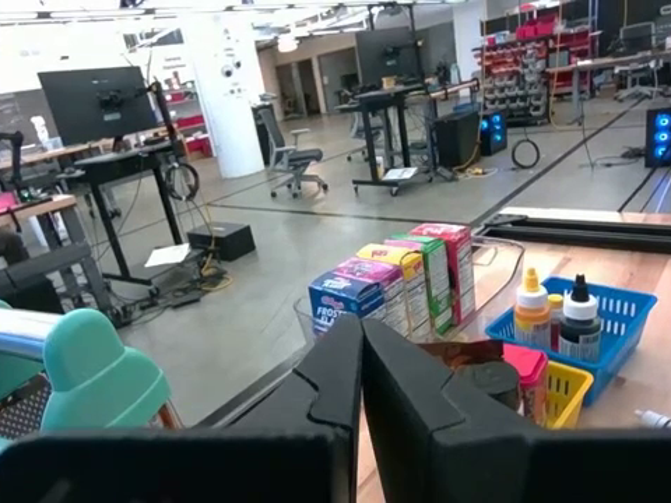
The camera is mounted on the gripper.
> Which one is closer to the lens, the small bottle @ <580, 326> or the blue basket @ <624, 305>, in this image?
The small bottle
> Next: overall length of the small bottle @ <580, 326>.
Approximately 6.9 cm
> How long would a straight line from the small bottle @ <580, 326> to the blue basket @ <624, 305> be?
Approximately 10.7 cm
